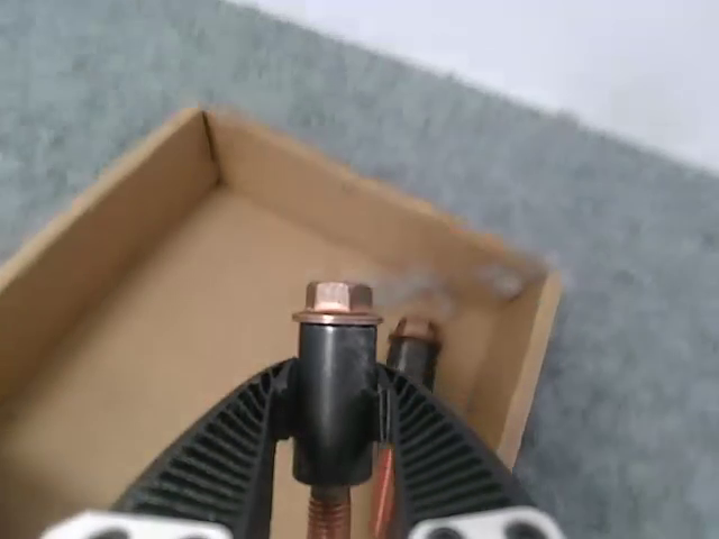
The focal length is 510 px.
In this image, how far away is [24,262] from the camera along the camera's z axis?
0.533 feet

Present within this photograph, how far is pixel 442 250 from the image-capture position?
0.660ft

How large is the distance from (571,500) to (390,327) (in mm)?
93

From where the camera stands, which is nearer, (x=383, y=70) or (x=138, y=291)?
(x=138, y=291)

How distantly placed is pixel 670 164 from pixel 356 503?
0.258 metres

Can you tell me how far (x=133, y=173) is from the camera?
0.618 ft

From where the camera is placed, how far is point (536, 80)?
0.296m

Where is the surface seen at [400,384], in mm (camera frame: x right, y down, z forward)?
(7, 27, 118)

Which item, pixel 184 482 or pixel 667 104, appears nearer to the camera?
pixel 184 482

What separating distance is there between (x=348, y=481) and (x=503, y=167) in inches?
8.11

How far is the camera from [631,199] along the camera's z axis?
276mm

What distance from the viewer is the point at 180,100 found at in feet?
0.877

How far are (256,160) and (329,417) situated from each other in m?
0.132

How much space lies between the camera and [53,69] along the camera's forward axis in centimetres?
26.7

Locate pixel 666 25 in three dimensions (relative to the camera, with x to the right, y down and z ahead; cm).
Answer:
(14.5, -12.0, 24.8)

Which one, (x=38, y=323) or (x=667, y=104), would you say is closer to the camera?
(x=38, y=323)

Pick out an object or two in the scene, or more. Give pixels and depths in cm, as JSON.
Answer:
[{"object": "cardboard box", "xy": [125, 265], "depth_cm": 20.9}, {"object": "sleeved bolt", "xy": [335, 343], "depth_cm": 11.4}]

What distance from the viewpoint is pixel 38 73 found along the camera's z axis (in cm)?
26.4
